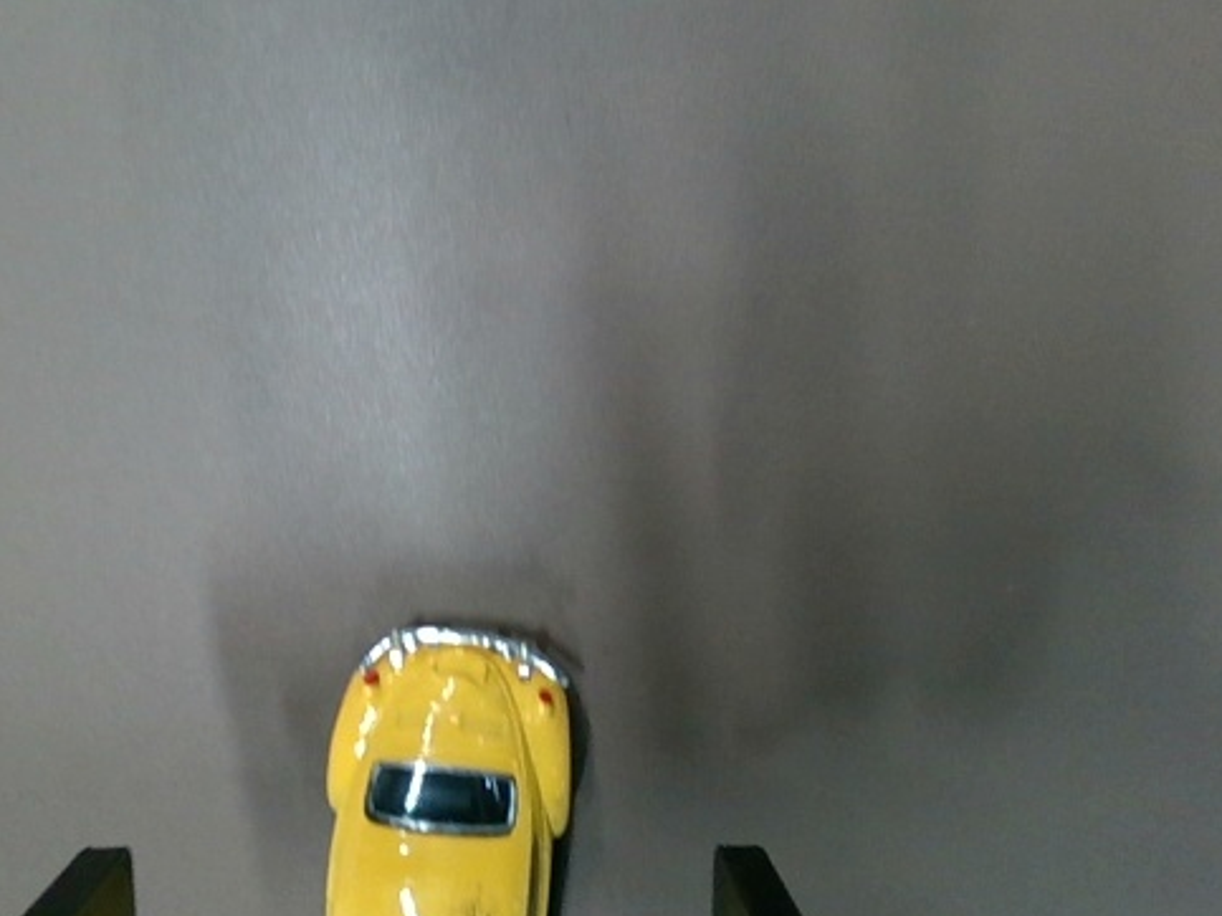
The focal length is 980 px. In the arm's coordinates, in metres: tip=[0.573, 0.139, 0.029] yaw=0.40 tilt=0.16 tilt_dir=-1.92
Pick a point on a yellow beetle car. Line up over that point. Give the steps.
Yellow beetle car: pixel (449, 750)
Where the gripper would land: (427, 865)
Error right in the picture: about 0.003 m
Error up in the picture: about 0.018 m
Picture right, in the arm's axes = (cos(yaw), sin(yaw)) = (cos(0.40), sin(0.40)) = (0.921, 0.389)
Picture up, in the arm's axes = (-sin(yaw), cos(yaw)) = (-0.389, 0.921)
Move = error right * picture right + error up * picture up = 0.003 * (0.921, 0.389) + 0.018 * (-0.389, 0.921) = (-0.004, 0.018) m
Goal = tip + move = (0.573, 0.139) + (-0.004, 0.018) = (0.569, 0.157) m
Length of the move = sqrt((-0.004)^2 + 0.018^2) = 0.018 m
Lined up to begin with (within 0.02 m)? 0.018 < 0.02, so yes
